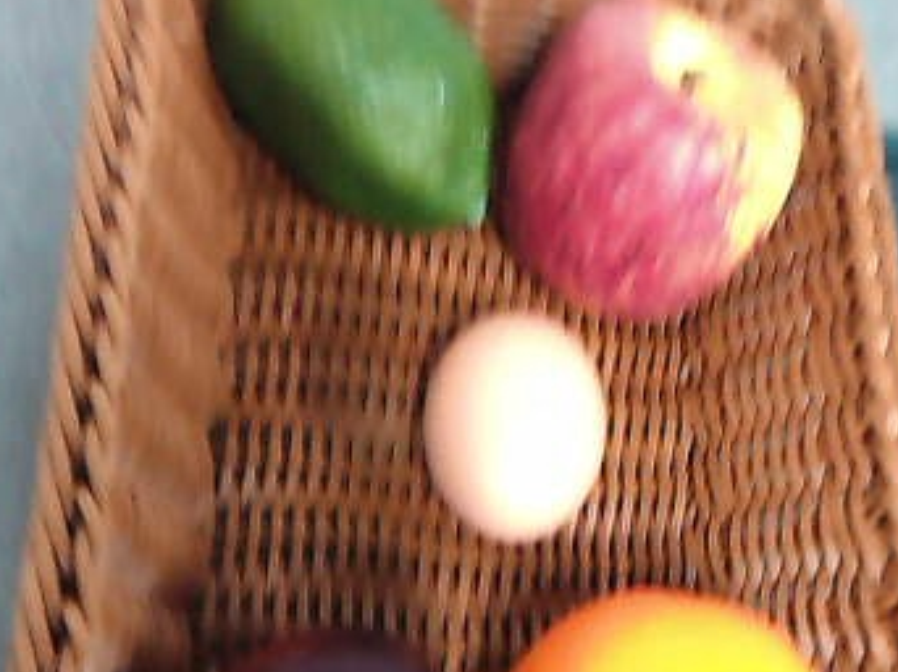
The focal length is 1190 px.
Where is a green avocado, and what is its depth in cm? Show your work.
Position in the image: (347, 69)
Edges: (280, 158), (438, 0)
Size in pixels = √((438 - 280)² + (158 - 0)²) = 223 px
Actual size ≈ 5.4 cm
Depth = focal length × actual size / size in pixels = 1190 × 5.4 / 223 = 28.8 cm
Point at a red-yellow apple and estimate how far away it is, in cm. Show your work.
Position in the image: (657, 127)
Edges: (578, 301), (715, 26)
Size in pixels = √((715 - 578)² + (301 - 26)²) = 307 px
Actual size ≈ 7.6 cm
Depth = focal length × actual size / size in pixels = 1190 × 7.6 / 307 = 29.5 cm
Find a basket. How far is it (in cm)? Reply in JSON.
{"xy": [237, 497], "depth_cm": 28.4}
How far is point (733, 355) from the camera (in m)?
0.330
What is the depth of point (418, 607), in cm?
29.1
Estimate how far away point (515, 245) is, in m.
0.319
